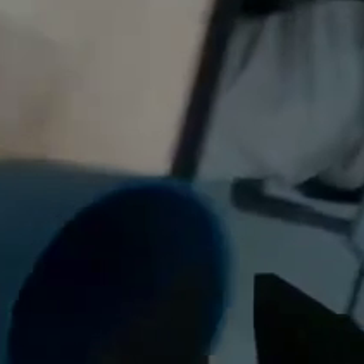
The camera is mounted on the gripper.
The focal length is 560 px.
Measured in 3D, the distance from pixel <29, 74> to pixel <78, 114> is 3.1 cm.
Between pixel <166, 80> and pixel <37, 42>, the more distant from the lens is pixel <166, 80>.
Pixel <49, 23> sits 25.0 cm from the camera.
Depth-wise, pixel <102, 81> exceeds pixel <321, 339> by 20.0 cm.
